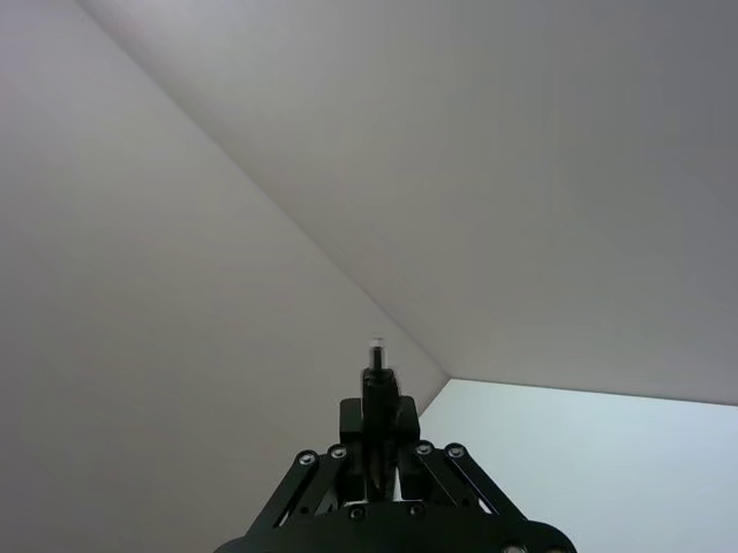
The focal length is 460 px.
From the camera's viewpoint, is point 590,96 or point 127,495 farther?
point 127,495

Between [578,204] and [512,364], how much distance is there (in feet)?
1.109

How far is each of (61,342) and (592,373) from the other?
711 mm

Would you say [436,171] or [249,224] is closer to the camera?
[436,171]

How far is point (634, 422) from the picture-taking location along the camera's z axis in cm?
45.3

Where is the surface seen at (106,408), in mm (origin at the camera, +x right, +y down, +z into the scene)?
(-380, 194, 664)

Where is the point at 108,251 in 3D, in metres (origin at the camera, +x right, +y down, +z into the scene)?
(-0.387, -0.038, 0.682)

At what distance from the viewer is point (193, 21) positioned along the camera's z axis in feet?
1.694

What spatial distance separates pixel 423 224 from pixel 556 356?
225 mm

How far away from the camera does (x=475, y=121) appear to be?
35.6cm

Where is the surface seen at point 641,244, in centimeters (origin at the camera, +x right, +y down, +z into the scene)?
(20.8, -2.4, 33.8)

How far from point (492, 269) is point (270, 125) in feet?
1.079

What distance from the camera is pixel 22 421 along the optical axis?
0.628 meters

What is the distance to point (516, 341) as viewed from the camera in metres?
0.578

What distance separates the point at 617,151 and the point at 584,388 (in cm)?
34.5

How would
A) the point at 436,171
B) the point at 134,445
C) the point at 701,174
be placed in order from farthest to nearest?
1. the point at 134,445
2. the point at 436,171
3. the point at 701,174

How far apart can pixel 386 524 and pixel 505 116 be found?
306 mm

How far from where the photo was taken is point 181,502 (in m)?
0.687

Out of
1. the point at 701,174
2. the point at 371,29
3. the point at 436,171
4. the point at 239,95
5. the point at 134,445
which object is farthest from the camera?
the point at 134,445

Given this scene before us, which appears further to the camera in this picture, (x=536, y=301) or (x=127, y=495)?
(x=127, y=495)

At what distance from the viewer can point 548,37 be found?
26.9 centimetres

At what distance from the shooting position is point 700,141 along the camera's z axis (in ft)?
0.842

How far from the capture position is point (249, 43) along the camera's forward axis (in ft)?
1.553
